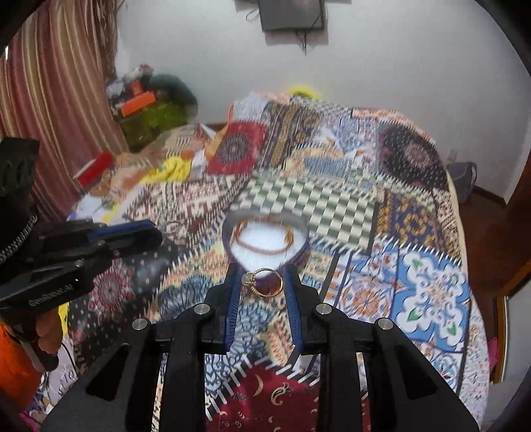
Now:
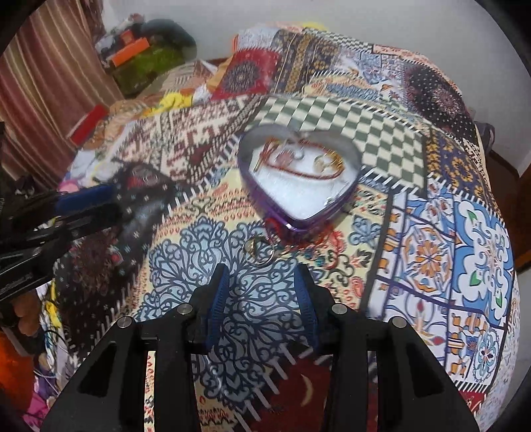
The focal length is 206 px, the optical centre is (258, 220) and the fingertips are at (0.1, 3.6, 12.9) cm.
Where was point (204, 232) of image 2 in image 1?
[197, 283]
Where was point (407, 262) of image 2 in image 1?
[344, 306]
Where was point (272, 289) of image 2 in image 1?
[240, 321]
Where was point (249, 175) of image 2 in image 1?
[228, 245]
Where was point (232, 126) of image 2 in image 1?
[221, 203]
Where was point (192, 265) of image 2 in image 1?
[189, 303]
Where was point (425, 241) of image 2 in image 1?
[362, 290]
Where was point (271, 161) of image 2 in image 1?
[244, 236]
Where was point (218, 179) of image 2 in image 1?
[208, 246]
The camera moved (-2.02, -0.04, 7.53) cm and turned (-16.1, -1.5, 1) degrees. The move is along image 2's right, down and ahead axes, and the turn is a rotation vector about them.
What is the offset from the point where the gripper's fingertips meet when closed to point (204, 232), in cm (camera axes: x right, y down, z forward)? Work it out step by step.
Same point in image 1: (197, 283)
Lens distortion: small
Corrected for the turn = (197, 283) rotated by (16.1, 1.5, -1) degrees = (206, 224)
Parallax in y = 224 - 232 = -8 px, too small to triangulate
Estimated depth ≈ 15.3 cm
Right of the camera = (x - centre x) · depth / focal length = (204 - 258) · 15.3 / 206 = -4.0 cm
Down from the camera = (y - centre y) · depth / focal length = (232 - 220) · 15.3 / 206 = 0.9 cm
Offset = (right, down, depth) - fingertips = (-4.0, 0.9, 15.3) - (0.1, 3.6, 12.9) = (-4.1, -2.7, 2.4) cm
Is that point where the fingertips would close? no
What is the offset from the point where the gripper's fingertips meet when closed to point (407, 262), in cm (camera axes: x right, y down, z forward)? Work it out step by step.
Same point in image 1: (344, 306)
Lens distortion: too large to triangulate
Estimated depth ≈ 12.6 cm
Right of the camera ≈ 11.5 cm
Down from the camera ≈ 3.3 cm
Offset = (right, down, depth) - fingertips = (11.5, 3.3, 12.6) - (0.1, 3.6, 12.9) = (11.4, -0.3, -0.3) cm
Is that point where the fingertips would close? no
